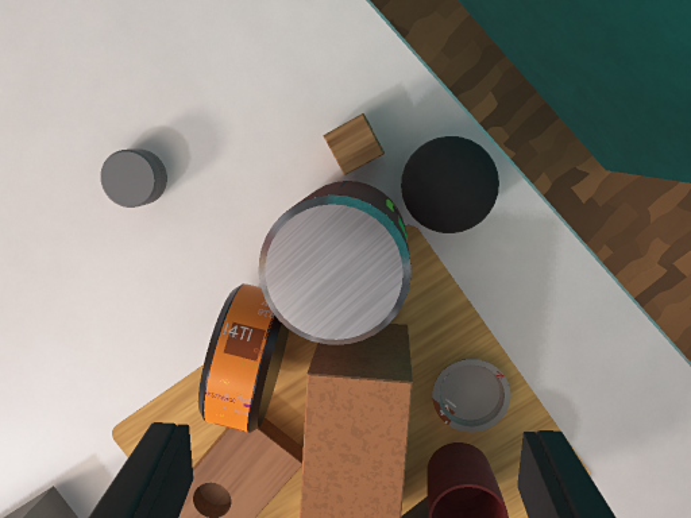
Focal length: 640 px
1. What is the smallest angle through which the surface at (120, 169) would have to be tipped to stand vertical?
90 degrees
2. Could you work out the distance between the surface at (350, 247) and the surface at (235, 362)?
9.7 centimetres
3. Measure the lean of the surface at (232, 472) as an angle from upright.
90 degrees
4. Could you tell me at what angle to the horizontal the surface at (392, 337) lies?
90 degrees
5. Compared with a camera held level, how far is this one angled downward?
79 degrees
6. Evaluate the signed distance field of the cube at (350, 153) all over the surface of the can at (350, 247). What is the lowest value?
0.4 centimetres
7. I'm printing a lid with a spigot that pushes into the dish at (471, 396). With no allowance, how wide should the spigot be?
4.3 centimetres
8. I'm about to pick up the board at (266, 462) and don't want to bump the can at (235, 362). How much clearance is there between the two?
1.3 centimetres
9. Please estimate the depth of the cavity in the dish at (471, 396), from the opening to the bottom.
0.6 centimetres
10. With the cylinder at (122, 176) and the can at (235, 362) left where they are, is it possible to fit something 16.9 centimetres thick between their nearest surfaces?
no
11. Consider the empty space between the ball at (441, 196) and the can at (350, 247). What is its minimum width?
0.6 centimetres
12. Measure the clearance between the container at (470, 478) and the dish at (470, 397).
1.1 centimetres
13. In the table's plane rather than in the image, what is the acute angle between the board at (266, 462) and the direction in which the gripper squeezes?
51 degrees
